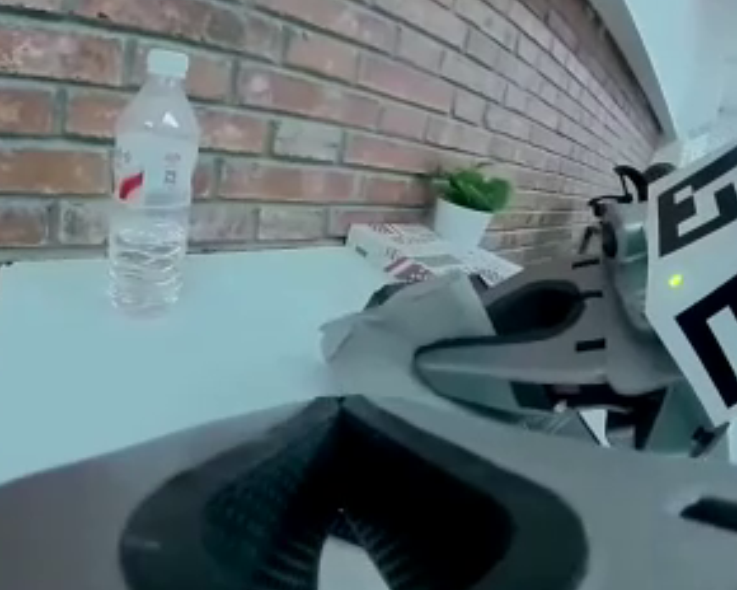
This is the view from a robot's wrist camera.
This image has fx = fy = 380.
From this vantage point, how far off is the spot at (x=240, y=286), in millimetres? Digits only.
419
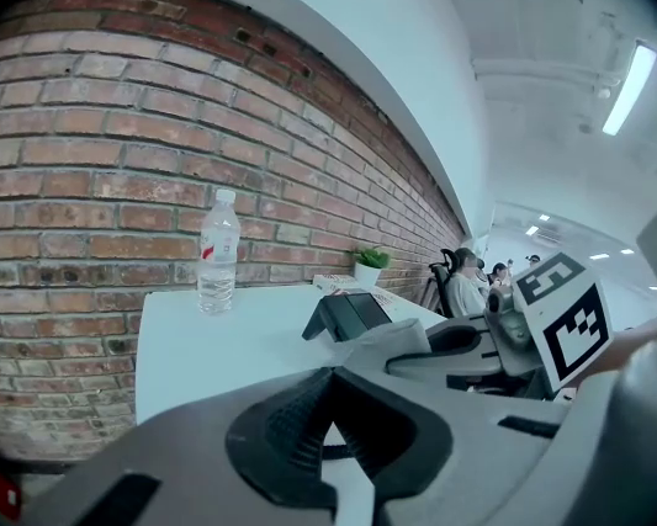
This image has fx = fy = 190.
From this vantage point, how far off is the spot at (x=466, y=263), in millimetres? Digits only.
1080
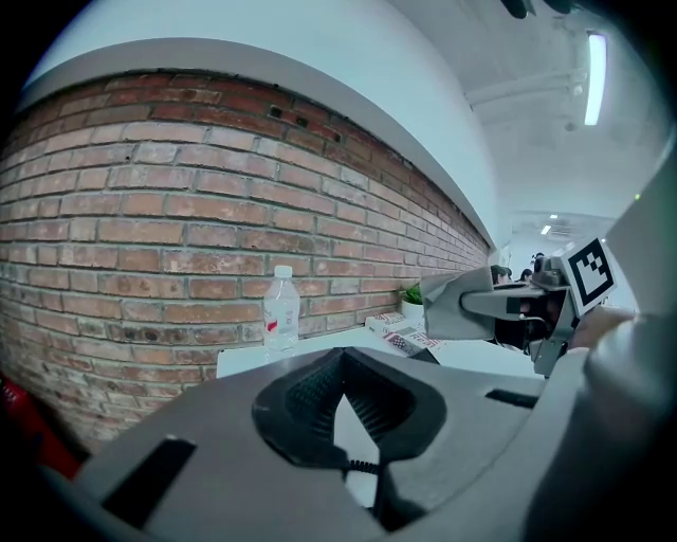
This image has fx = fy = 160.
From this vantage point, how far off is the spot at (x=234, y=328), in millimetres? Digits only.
340
